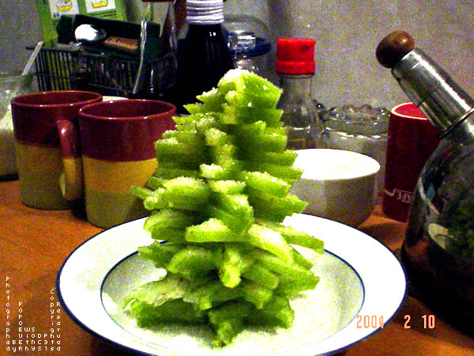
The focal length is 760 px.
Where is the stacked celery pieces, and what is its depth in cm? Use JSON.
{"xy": [224, 217], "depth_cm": 47.2}
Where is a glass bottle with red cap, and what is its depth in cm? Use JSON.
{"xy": [298, 92], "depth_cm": 72.3}
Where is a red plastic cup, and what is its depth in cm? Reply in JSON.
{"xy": [406, 157], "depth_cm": 65.1}
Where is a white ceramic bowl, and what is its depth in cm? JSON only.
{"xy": [337, 184], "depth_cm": 60.9}
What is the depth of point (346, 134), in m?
0.71
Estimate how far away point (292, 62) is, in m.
0.67
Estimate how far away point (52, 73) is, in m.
0.92
